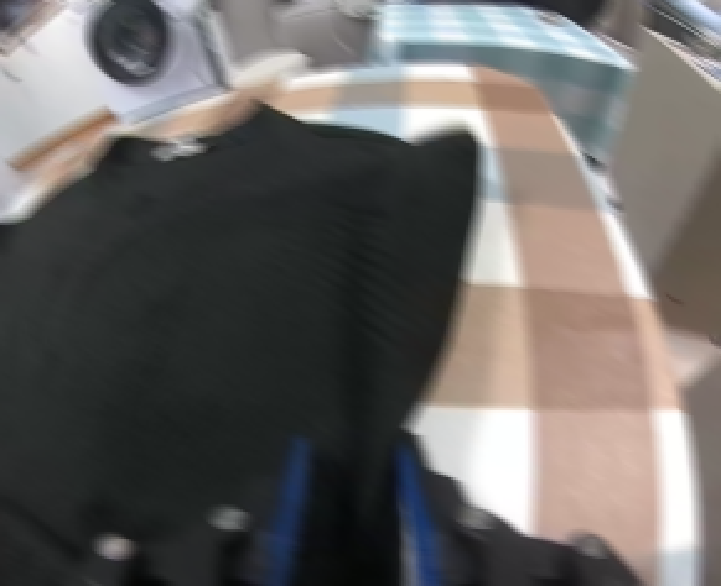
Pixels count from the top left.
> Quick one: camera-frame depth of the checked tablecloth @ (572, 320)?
0.176 metres
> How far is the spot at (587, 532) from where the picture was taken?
0.116 metres
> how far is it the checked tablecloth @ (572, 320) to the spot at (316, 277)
0.132 metres
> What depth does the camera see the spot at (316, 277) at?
0.189 metres
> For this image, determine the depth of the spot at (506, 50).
0.710 metres
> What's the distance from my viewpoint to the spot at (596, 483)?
0.127 metres
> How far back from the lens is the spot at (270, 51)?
1.361 metres
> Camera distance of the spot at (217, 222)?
0.230 metres
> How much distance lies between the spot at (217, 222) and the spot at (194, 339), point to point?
0.087 metres
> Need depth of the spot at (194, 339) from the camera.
0.175 metres
